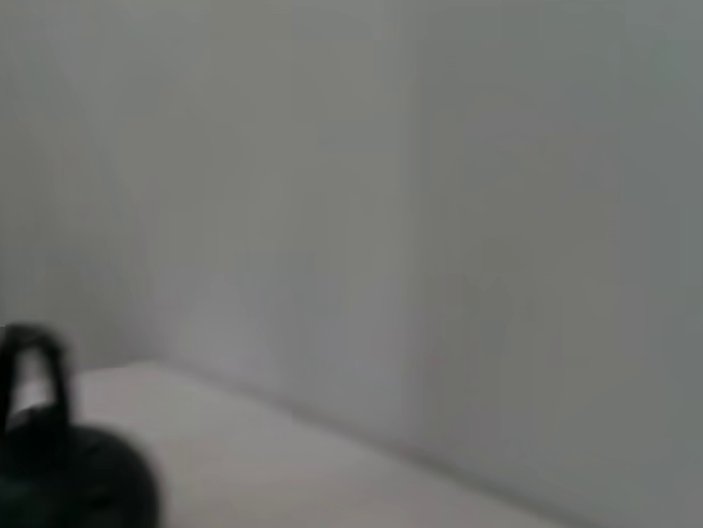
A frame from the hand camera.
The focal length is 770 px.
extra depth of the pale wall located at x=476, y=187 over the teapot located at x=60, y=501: 0.105 m
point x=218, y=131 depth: 0.757 m
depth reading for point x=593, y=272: 0.464 m
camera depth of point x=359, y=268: 0.629 m
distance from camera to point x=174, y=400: 0.838 m
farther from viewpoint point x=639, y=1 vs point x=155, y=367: point x=155, y=367
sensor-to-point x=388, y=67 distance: 0.565 m
